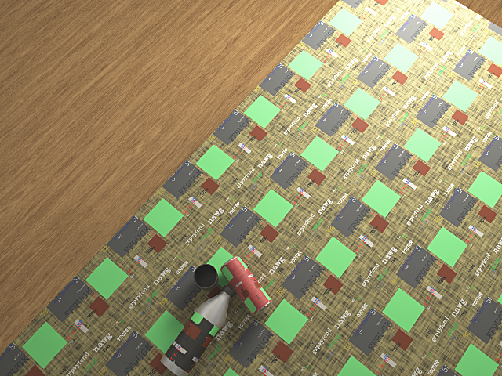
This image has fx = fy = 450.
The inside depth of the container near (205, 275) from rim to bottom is 57 millimetres.
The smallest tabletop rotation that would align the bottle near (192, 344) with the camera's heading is 34 degrees.
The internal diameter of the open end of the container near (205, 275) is 50 millimetres.
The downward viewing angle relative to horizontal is 70 degrees.
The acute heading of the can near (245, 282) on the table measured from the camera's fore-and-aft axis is 38 degrees.
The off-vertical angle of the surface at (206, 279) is 90 degrees.
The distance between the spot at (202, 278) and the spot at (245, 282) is 114 millimetres.
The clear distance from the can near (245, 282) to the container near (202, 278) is 9 millimetres.
